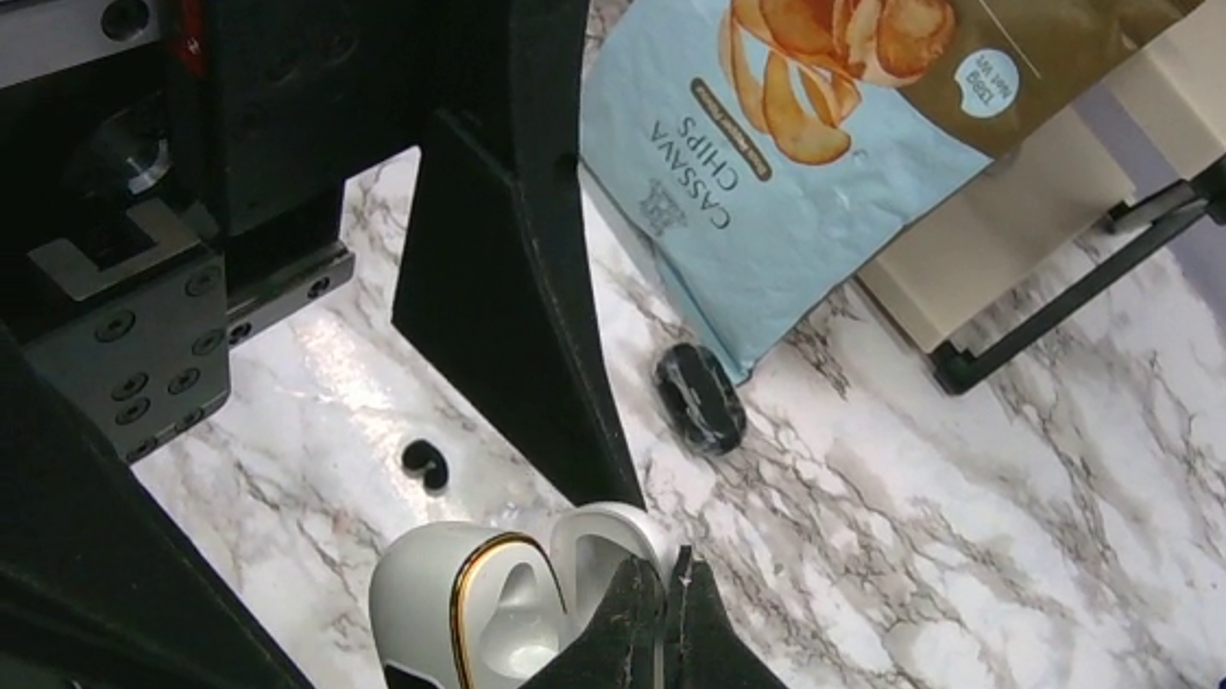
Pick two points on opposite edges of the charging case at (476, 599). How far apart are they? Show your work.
True size ≈ 4.5 cm
Edge pixels: (383, 669), (606, 504)
Size in the image = √((606 − 383)² + (669 − 504)²) = 277 px
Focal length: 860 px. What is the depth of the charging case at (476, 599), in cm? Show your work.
Distance = focal length × true size / size in the image = 860 × 4.5 / 277 = 14.0 cm
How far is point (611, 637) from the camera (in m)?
0.105
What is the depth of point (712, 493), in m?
0.481
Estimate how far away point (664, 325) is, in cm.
50.2
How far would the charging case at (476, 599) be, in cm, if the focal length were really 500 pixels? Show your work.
Distance = focal length × true size / size in the image = 500 × 4.5 / 277 = 8.1 cm
